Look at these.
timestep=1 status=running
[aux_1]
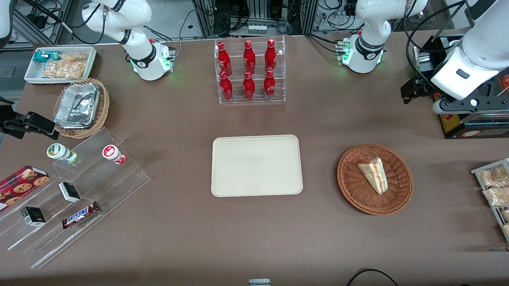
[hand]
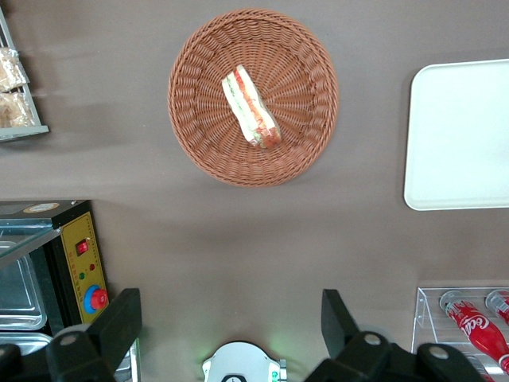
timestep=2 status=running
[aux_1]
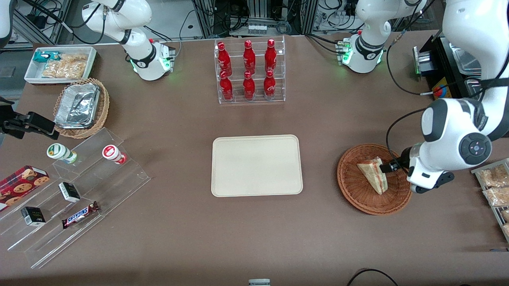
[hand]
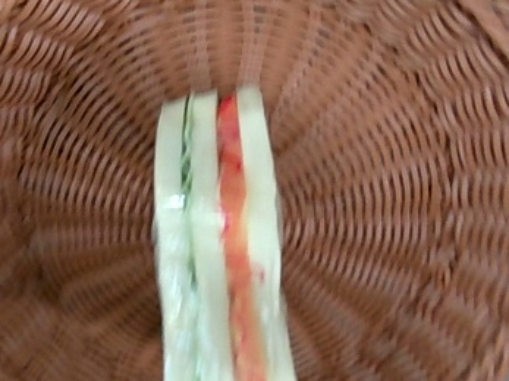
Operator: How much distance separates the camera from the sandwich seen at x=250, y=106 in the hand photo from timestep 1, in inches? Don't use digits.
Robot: Nineteen inches
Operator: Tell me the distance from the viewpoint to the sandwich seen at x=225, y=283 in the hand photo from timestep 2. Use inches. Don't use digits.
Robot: Eight inches
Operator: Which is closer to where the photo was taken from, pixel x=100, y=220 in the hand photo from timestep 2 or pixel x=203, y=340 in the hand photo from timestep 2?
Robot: Pixel x=203, y=340 in the hand photo from timestep 2
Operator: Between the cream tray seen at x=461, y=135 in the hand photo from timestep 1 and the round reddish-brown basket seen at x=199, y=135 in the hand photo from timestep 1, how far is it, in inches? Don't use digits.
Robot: Nineteen inches
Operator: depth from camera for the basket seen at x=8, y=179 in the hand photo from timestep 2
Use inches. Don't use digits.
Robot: Eleven inches
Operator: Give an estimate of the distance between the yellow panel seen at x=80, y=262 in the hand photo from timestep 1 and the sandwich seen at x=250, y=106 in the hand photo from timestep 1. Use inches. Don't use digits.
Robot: Eighteen inches
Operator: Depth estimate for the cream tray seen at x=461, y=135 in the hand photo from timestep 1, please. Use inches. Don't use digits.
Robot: Twenty-two inches
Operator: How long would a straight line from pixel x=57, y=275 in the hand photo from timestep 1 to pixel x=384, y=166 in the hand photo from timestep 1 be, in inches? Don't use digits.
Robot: Twenty-five inches
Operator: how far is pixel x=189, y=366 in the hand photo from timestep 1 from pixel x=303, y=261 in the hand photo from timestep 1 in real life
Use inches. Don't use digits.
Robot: Sixteen inches
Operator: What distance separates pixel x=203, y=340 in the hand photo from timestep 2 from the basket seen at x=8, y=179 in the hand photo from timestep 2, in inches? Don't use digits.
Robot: Six inches
